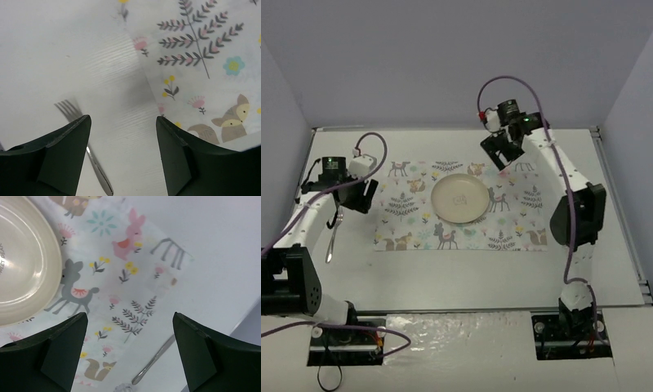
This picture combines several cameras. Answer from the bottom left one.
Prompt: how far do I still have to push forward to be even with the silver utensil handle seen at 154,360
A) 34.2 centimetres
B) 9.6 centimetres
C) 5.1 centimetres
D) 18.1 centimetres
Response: C

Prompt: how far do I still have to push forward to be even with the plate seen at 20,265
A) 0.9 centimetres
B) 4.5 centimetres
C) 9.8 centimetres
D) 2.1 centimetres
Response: C

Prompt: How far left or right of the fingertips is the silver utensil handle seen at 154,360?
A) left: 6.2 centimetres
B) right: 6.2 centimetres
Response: B

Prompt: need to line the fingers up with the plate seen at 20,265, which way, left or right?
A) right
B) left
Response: B

